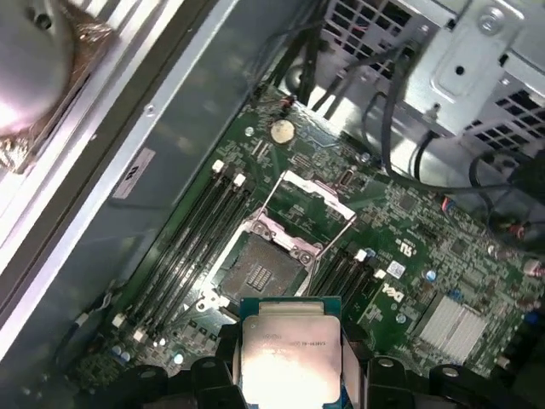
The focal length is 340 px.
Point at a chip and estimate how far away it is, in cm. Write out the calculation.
Position in the image: (264, 272)
Opposite edges: (235, 262), (285, 291)
Span in pixels = √((285 − 235)² + (291 − 262)²) = 58 px
Actual span ≈ 4.9 cm
Distance from the camera = focal length × actual span / span in pixels = 340 × 4.9 / 58 = 28.7 cm
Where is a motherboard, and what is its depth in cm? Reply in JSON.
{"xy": [292, 210], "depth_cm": 28.8}
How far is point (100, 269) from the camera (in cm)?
22.0
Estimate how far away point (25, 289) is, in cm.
13.6
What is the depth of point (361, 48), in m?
0.279
